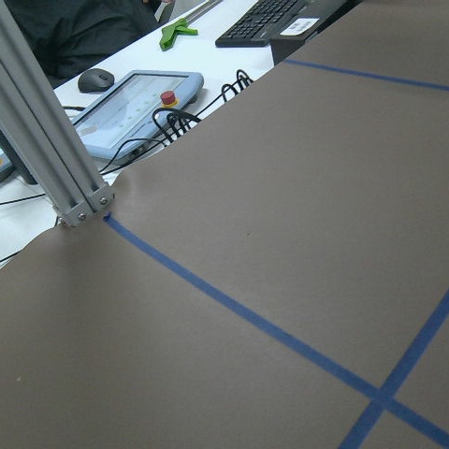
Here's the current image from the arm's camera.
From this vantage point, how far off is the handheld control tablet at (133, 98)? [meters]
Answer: Maybe 0.883 m.
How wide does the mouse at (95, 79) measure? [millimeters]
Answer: About 88 mm across.
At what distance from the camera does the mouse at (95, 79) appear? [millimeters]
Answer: That's 1002 mm.
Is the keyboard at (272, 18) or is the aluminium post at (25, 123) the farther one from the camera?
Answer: I'd go with the keyboard.
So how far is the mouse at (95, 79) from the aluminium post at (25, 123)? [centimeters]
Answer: ~61.2 cm
